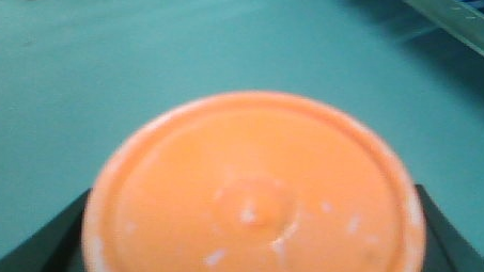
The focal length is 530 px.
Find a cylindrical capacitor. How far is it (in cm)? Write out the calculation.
Location: (252, 212)
Opposite edges: (83, 220), (423, 220)
Size in pixels = 423 - 83 = 340 px
Real size ~ 6.3 cm
Distance = focal length * real size / size in pixels = 530 * 6.3 / 340 = 9.8 cm
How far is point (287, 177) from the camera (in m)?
0.108
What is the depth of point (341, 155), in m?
0.109
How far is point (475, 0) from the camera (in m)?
1.598
